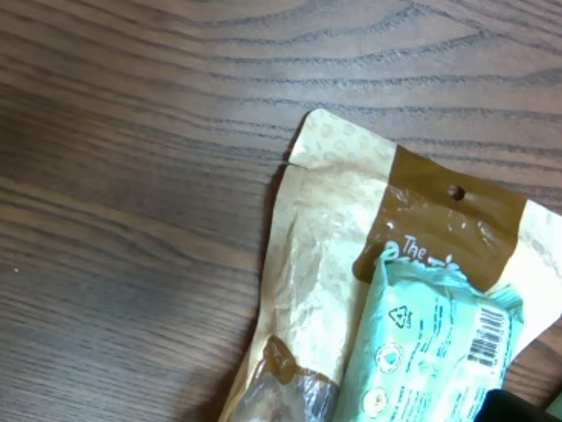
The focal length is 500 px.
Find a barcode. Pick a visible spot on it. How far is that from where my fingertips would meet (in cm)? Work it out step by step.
Where the fingertips would meet: at (206, 416), depth ≈ 9.5 cm
Barcode: at (489, 334), depth ≈ 21.3 cm
Ahead = object depth - fingertip depth = 21.3 - 9.5 = 11.8 cm
Right of the fingertips ≈ 12.1 cm
Down from the fingertips ≈ 0.6 cm
Distance = √(ahead² + right² + down²) = √(11.8² + 12.1² + 0.6²) = 16.9 cm
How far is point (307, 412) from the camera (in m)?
0.219
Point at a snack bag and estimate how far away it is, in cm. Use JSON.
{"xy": [370, 201], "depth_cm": 21.4}
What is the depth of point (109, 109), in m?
0.218
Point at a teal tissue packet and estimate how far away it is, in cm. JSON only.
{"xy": [439, 331], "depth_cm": 20.5}
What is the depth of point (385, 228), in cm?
21.5
